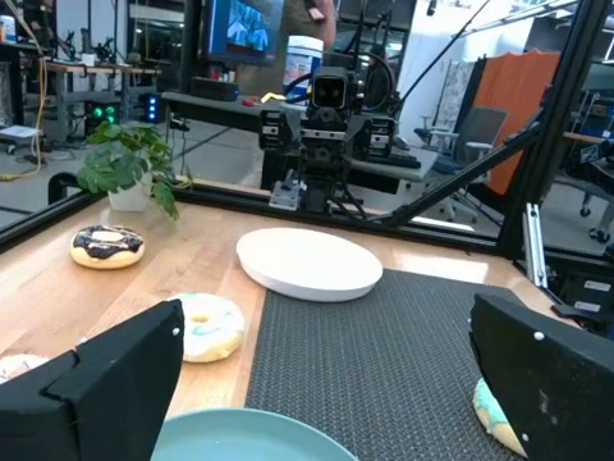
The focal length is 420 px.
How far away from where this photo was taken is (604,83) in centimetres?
441.5

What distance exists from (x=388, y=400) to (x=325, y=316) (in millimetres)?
128

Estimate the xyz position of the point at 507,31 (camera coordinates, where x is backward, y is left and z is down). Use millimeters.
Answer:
(-4081, -1925, -1918)

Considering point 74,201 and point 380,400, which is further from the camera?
point 74,201

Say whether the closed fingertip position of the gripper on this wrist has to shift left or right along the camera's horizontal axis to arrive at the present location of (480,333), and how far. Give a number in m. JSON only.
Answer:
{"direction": "right", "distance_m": 0.038}

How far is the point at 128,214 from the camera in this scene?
64.0cm

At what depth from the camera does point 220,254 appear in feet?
1.861

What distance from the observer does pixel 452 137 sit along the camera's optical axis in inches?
157.46

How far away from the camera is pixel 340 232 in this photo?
2.421 ft

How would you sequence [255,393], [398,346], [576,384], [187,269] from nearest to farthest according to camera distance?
[576,384] → [255,393] → [398,346] → [187,269]

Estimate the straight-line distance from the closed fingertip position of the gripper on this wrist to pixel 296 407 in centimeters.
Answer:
25.2

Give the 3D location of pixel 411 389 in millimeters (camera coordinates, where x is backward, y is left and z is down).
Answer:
(-375, -93, 144)

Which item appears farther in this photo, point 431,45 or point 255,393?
point 431,45

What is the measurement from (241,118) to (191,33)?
11.06 inches

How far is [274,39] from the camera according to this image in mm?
1486

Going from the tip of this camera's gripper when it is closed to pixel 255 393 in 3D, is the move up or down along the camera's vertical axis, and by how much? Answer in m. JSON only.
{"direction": "down", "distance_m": 0.113}

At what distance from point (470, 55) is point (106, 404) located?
4842 mm

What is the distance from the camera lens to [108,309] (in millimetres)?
404

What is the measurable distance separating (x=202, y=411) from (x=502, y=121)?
12.933 ft

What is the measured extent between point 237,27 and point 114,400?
52.31 inches

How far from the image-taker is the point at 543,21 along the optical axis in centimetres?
400.1

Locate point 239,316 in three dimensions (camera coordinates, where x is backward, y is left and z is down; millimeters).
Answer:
(-396, 65, 83)

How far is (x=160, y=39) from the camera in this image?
451.2 cm

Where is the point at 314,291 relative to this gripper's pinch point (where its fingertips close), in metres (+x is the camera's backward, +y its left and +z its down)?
(-0.365, -0.003, 0.049)

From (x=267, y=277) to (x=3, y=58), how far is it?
4100 mm

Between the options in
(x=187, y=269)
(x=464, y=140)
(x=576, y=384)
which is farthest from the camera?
(x=464, y=140)

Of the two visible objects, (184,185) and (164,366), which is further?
(184,185)
